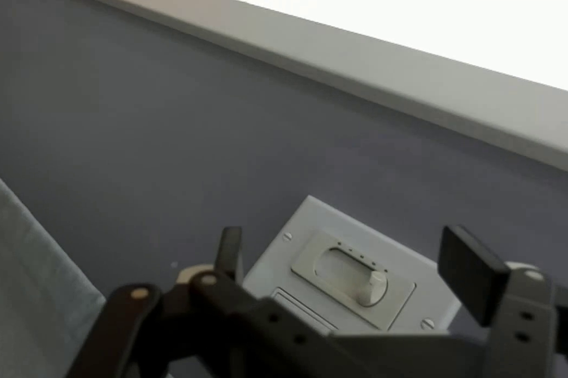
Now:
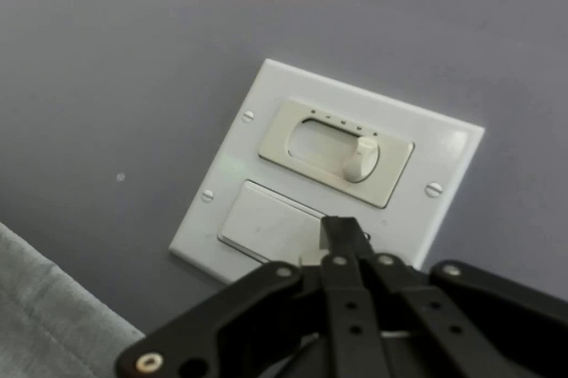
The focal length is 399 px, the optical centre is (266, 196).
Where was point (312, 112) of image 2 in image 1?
[338, 244]
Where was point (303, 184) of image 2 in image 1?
[323, 300]
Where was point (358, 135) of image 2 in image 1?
[372, 269]
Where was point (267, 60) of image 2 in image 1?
[309, 196]
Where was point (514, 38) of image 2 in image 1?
[501, 217]
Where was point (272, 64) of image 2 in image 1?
[312, 200]
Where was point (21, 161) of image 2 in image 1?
[98, 236]
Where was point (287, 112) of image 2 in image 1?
[319, 240]
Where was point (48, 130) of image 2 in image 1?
[126, 216]
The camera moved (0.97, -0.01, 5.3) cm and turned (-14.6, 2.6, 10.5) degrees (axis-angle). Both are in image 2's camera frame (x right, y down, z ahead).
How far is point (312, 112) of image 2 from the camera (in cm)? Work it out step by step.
In image 1: (338, 244)
Lens distortion: small
Without the rotation = (338, 244) rotated by (14.6, -2.6, -10.5) degrees = (318, 130)
Disparity in y = 130 − 112 = 18 px
Pixels from centre = 130 − 196 = -66 px
Depth = (focal length × move down − pixels from centre × move ahead) / disparity = (399 × (-0.01) − (-66) × 5.3) / 18 = (-3.99 − (-349.8)) / 18 = 345.81 / 18 = 19.2 cm
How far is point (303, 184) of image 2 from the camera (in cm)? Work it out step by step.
In image 1: (323, 300)
Lens distortion: small
Without the rotation = (323, 300) rotated by (14.6, -2.6, -10.5) degrees = (311, 186)
Disparity in x = 311 − 303 = 8 px, too small to triangulate
Estimated depth ≈ 18.7 cm
